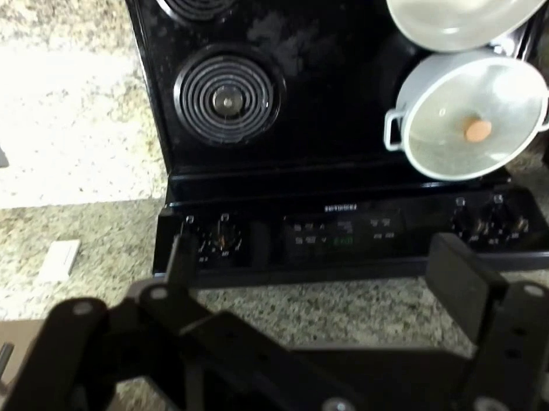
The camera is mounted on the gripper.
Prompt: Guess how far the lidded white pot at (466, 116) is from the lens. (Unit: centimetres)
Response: 79.4cm

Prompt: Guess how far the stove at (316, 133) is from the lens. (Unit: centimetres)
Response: 93.9cm

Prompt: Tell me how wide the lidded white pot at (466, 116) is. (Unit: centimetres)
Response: 24.1cm

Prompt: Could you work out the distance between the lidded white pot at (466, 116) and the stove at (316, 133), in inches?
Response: 11.4in

